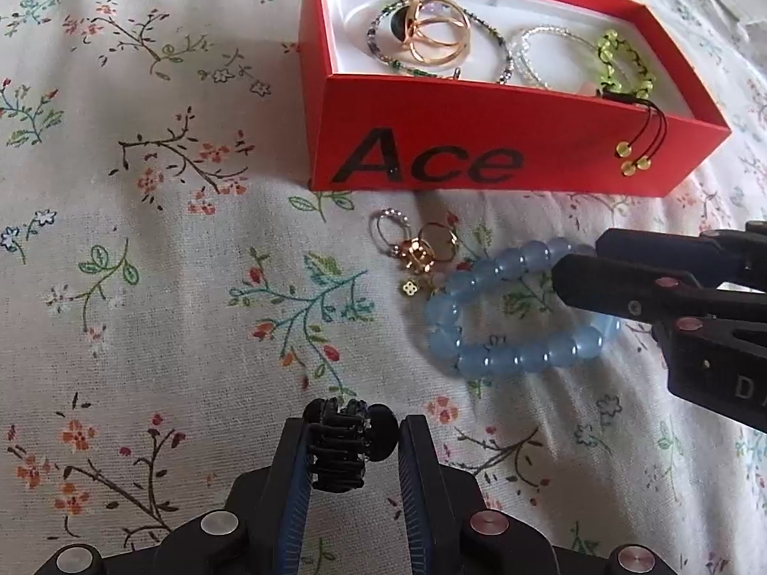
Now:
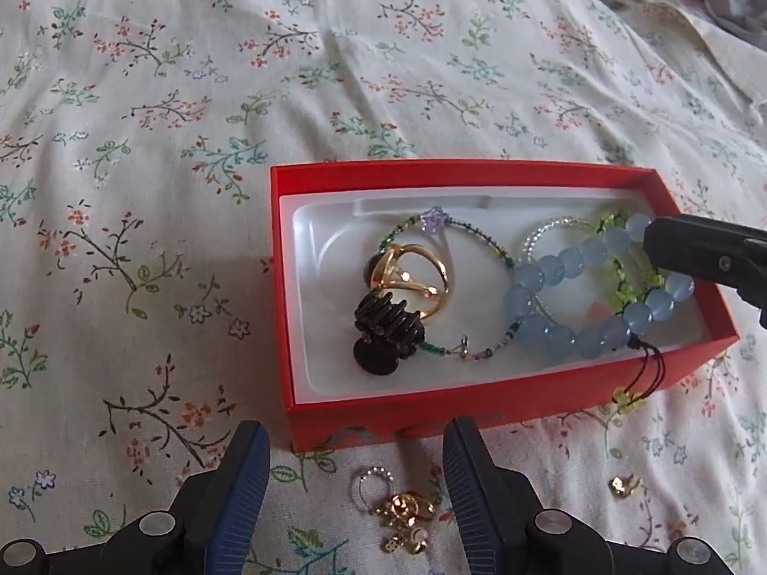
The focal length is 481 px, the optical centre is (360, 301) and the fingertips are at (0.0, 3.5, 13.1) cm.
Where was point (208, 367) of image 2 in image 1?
[228, 117]
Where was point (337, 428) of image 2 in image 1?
[364, 131]
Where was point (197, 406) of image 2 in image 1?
[215, 147]
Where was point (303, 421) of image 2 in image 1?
[337, 99]
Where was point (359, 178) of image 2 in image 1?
out of view
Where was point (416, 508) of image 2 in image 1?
[433, 253]
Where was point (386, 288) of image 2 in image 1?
[407, 40]
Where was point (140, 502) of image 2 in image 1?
[145, 232]
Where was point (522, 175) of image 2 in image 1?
out of view
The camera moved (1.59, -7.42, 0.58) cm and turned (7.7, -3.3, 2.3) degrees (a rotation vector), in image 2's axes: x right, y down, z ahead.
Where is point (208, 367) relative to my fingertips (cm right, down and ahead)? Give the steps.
Same point in image 1: (228, 117)
Lens distortion: too large to triangulate
Depth by eye ~ 18.3 cm
Right of the camera ~ -6.0 cm
Down from the camera ~ 2.6 cm
From the fingertips = (right, down, depth) - fingertips = (-6.0, 2.6, 18.3) - (0.0, 3.5, 13.1) = (-6.0, -0.9, 5.2) cm
Between the fingers? no
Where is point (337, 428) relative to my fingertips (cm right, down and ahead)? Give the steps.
Same point in image 1: (364, 131)
Lens distortion: small
With the camera's turn undone = (364, 131) rotated by (-7.7, 3.3, -2.3) degrees = (386, 200)
Disparity in y = 200 - 428 = -228 px
Pixels from centre = 200 - 301 = -101 px
Depth = (focal length * move down - pixels from centre * move ahead) / disparity = (481 * (-7.42) - (-101) * 0.58) / (-228) = (-3569.02 - (-58.58)) / (-228) = -3510.44 / (-228) = 15.4 cm
Right of the camera = (x - centre x) * depth / focal length = (337 - 360) * 15.4 / 481 = -0.7 cm
Down from the camera = (y - centre y) * depth / focal length = (428 - 301) * 15.4 / 481 = 4.1 cm
From the fingertips = (right, down, depth) - fingertips = (-0.7, 4.1, 15.4) - (0.0, 3.5, 13.1) = (-0.7, 0.6, 2.3) cm
Between the fingers? no
